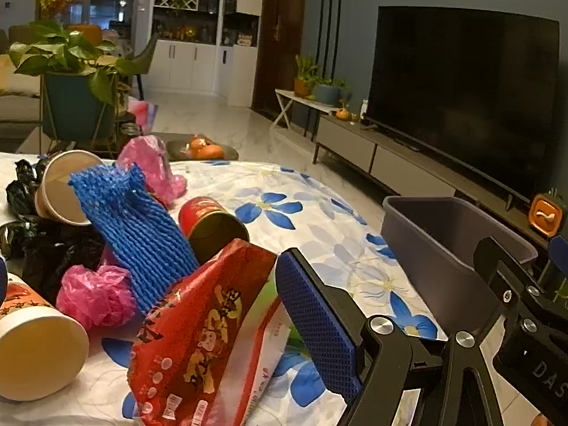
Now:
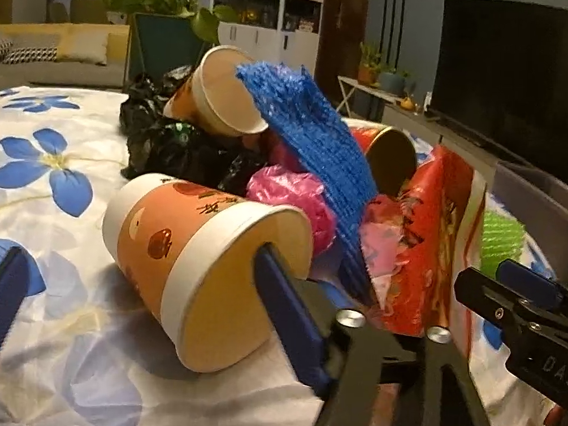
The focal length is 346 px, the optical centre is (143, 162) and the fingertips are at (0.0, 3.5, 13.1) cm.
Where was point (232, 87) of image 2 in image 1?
[66, 193]
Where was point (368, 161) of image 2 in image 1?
[191, 242]
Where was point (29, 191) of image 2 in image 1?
out of view
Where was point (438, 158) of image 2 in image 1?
[221, 258]
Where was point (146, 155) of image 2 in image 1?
[10, 243]
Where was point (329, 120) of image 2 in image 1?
[150, 212]
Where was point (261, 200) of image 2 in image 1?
[57, 296]
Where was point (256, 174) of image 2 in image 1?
[68, 270]
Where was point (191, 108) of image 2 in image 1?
[43, 204]
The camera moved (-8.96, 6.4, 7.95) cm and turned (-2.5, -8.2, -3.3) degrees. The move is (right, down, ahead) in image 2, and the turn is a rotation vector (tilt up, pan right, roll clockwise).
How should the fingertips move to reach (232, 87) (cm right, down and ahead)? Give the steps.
In image 1: (66, 193)
Lens distortion: small
Corrected for the turn = (66, 193) rotated by (2.5, 8.2, 3.3) degrees = (116, 174)
Parallax in x = 116 - 232 = -116 px
Pixels from centre = 116 - 143 = -27 px
Depth = (focal length × move right - pixels from centre × move ahead) / parallax = (346 × (-8.96) - (-27) × 7.95) / (-116) = (-3100.16 - (-214.65)) / (-116) = -2885.51 / (-116) = 24.9 cm
Right of the camera ≈ 6.6 cm
Down from the camera ≈ -5.6 cm
Offset = (right, down, depth) - fingertips = (6.6, -5.6, 24.9) - (0.0, 3.5, 13.1) = (6.6, -9.1, 11.8) cm
Would the fingertips close on that exact spot? no
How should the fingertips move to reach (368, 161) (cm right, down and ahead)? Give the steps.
In image 1: (191, 242)
Lens distortion: too large to triangulate
Estimated depth ≈ 22.6 cm
Right of the camera ≈ 17.4 cm
Down from the camera ≈ -0.1 cm
Offset = (right, down, depth) - fingertips = (17.4, -0.1, 22.6) - (0.0, 3.5, 13.1) = (17.4, -3.6, 9.5) cm
Would the fingertips close on that exact spot? no
